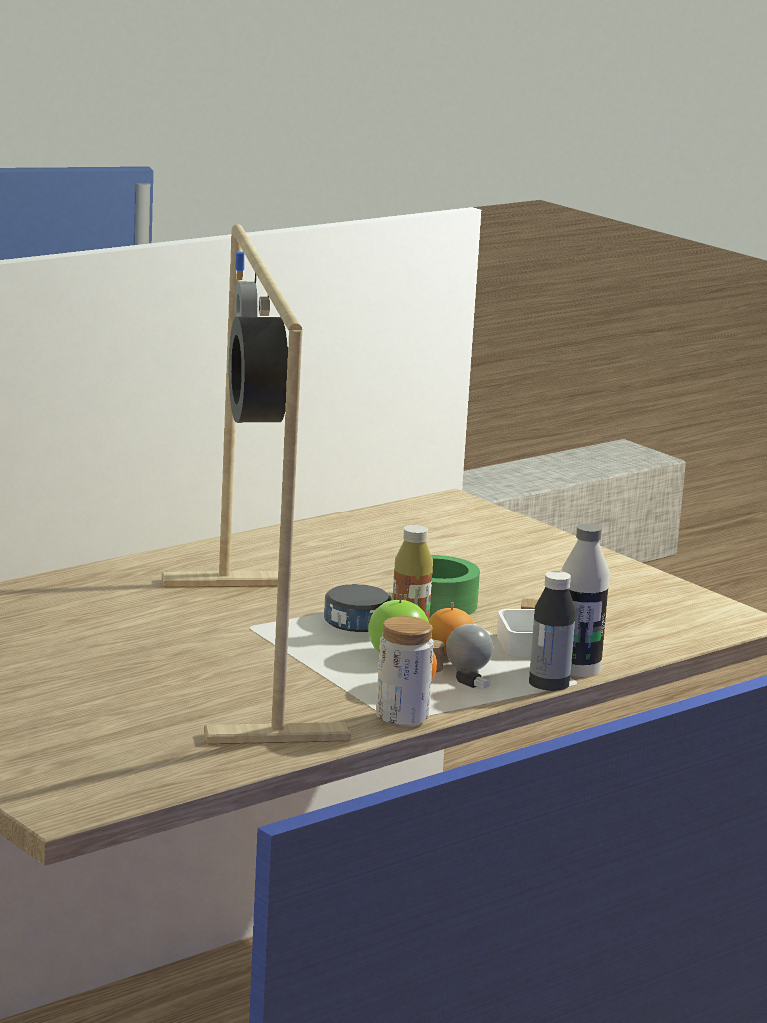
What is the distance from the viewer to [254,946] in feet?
7.194

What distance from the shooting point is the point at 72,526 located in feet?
10.566

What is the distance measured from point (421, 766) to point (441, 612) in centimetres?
82.0

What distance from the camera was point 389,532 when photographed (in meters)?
3.442

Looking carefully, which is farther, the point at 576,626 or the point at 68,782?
the point at 576,626

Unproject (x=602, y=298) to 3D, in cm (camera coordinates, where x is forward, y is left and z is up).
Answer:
(770.8, -68.4, 66.5)

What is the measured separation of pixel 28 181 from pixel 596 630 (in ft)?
7.019

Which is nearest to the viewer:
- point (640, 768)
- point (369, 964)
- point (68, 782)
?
point (369, 964)

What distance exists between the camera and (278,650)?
8.877 feet

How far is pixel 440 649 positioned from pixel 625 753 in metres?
0.554

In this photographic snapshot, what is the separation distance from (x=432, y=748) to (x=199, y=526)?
68.5 cm

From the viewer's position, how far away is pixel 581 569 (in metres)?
2.929

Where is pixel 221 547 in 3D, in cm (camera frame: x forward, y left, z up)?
(318.8, 20.9, -4.7)

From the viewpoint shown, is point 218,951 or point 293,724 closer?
point 293,724

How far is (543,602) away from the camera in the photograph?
289.7 cm

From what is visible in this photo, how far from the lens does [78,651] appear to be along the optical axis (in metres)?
2.957

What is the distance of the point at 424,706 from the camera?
9.154 ft
